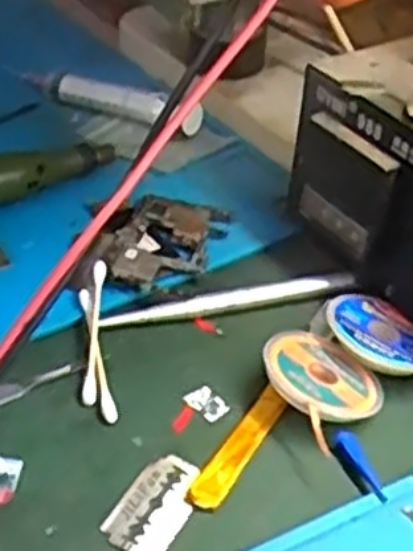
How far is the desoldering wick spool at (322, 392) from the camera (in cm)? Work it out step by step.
Endpoints: (284, 331), (355, 421)
Physical span ≈ 4.3 cm
Apparent span = √((355 − 284)² + (421 − 331)²) = 115 px
Focal length ≈ 910 px
Distance = focal length × physical span / apparent span = 910 × 4.3 / 115 = 34.0 cm
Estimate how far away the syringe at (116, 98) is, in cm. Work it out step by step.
Endpoints: (5, 68), (203, 122)
Physical span ≈ 11.5 cm
Apparent span = √((203 − 5)² + (122 − 68)²) = 205 px
Distance = focal length × physical span / apparent span = 910 × 11.5 / 205 = 51.0 cm
